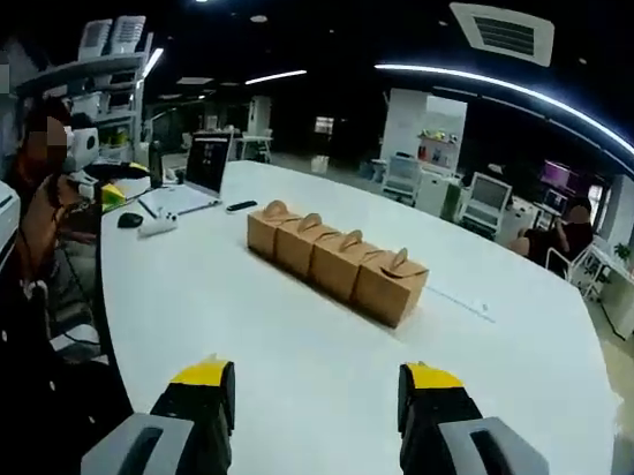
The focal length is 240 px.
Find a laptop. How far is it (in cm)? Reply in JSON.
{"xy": [199, 193], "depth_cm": 89.6}
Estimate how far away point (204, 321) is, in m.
0.349
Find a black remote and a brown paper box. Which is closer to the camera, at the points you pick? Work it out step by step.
Black remote: at (248, 203), depth: about 82.0 cm
Brown paper box: at (296, 238), depth: about 46.5 cm
Comparison: 46.5 < 82.0
Answer: brown paper box
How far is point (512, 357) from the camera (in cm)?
31.4
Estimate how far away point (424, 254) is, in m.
0.656
